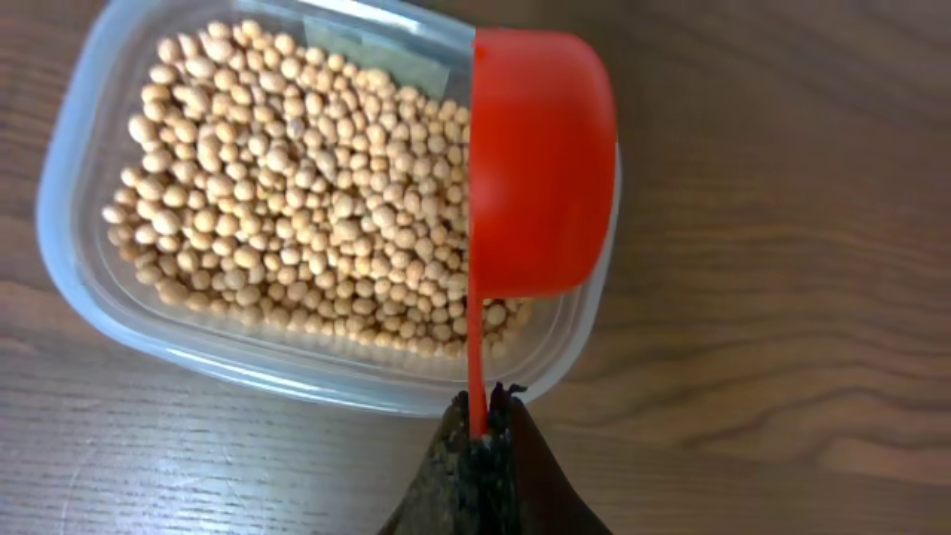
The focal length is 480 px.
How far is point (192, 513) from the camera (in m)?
0.195
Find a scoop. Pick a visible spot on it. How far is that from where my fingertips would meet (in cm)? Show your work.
Where the fingertips would meet: at (469, 442), depth ~ 9.5 cm
Scoop: at (543, 138), depth ~ 9.3 cm
Forward = object depth - fingertip depth = 9.3 - 9.5 = -0.2 cm
Right of the fingertips ~ 1.4 cm
Down from the fingertips ~ -5.9 cm
Straight-line distance = sqrt(forward**2 + right**2 + down**2) = sqrt((-0.2)**2 + 1.4**2 + (-5.9)**2) = 6.1 cm
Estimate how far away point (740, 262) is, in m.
0.246
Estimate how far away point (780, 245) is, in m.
0.251
